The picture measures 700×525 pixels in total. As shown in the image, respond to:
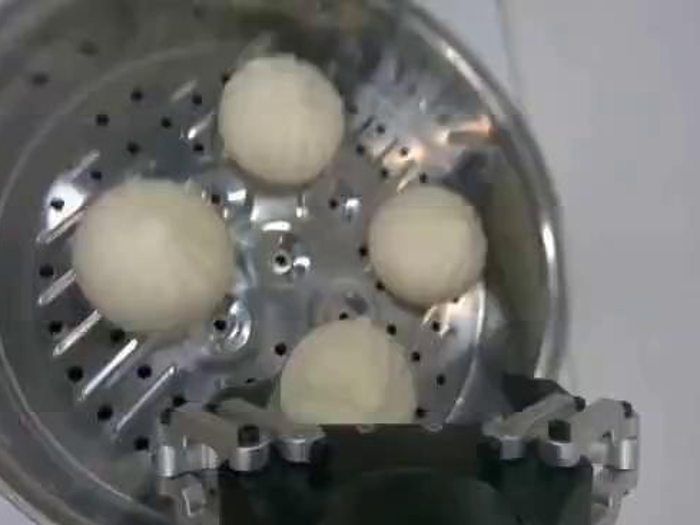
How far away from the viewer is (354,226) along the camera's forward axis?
30.4 centimetres

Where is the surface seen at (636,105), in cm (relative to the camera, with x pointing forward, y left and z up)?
(45.0, -27.8, 15.3)

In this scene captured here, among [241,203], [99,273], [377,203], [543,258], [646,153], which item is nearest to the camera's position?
[99,273]

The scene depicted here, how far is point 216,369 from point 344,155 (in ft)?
0.512

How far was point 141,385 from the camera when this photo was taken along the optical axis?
23.9 centimetres

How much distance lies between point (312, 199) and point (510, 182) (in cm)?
12.0

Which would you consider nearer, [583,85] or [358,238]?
[358,238]

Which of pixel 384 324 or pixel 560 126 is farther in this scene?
pixel 560 126

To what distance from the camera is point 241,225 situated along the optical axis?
280mm

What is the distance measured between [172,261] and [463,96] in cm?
19.8

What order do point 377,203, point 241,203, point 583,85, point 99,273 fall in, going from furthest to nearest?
point 583,85
point 377,203
point 241,203
point 99,273

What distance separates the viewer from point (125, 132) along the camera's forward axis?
0.271 metres

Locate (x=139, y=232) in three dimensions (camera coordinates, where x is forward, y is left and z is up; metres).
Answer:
(0.214, 0.093, 0.013)

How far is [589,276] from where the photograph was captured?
48.6 centimetres

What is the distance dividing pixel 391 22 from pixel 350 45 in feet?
0.109

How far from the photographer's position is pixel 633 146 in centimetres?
45.0

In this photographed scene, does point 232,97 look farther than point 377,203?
No

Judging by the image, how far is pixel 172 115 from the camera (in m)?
0.284

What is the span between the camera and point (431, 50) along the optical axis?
0.935 feet

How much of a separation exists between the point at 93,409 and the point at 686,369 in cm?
44.6

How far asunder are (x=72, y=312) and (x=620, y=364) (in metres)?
0.452

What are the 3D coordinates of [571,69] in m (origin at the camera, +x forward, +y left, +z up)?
(0.521, -0.248, 0.215)

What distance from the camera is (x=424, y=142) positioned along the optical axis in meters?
0.323
